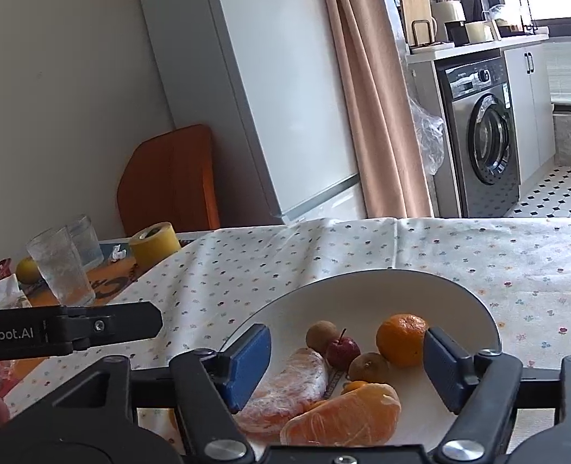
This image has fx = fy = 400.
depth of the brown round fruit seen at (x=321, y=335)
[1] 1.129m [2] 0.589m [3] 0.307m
[3] 0.307m
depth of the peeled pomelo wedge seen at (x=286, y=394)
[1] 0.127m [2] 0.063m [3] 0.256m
[3] 0.256m
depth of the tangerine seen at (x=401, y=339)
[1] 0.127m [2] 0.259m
[2] 0.259m
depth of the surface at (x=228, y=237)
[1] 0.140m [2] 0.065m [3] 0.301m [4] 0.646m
[4] 0.646m
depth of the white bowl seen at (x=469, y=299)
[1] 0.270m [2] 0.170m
[1] 0.270m
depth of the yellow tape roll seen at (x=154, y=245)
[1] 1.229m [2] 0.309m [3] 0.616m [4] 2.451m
[3] 0.616m
